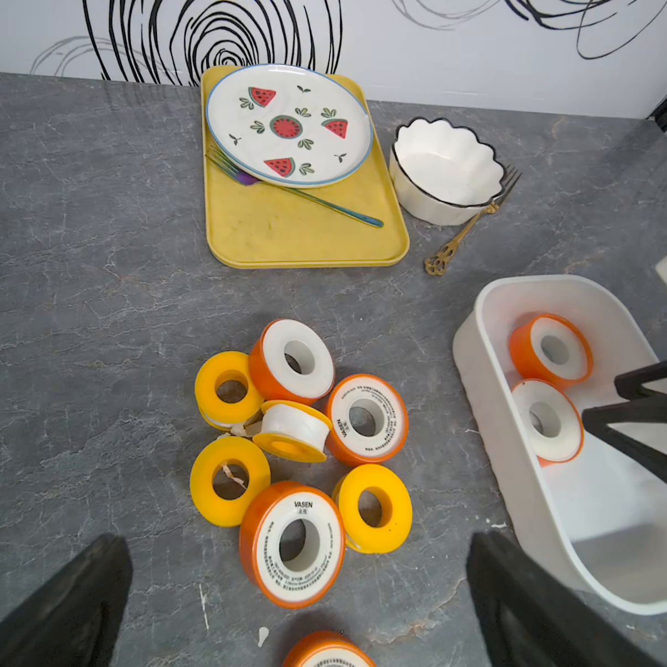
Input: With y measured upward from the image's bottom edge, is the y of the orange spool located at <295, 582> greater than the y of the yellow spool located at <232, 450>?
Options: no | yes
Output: no
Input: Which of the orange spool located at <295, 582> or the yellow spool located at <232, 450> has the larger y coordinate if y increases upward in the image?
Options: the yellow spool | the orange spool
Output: the yellow spool
